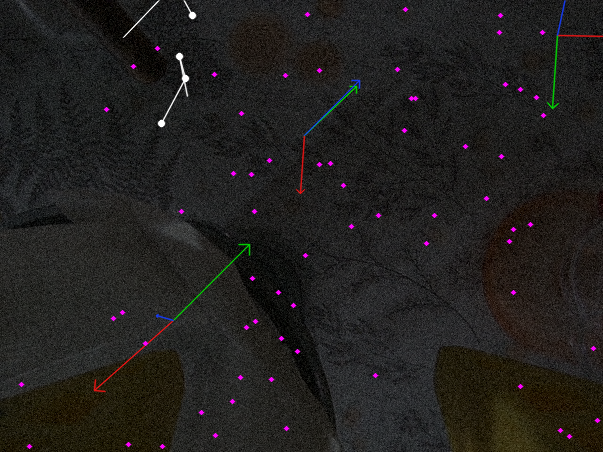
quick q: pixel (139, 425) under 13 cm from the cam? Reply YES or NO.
YES

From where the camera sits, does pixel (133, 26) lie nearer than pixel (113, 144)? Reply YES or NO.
YES

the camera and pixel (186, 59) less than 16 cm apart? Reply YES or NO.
NO

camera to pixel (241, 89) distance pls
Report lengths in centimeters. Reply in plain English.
I'd say 24.9 cm.

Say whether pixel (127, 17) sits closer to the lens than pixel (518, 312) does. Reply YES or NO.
YES

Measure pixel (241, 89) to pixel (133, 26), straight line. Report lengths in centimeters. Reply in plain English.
I'd say 7.5 cm.

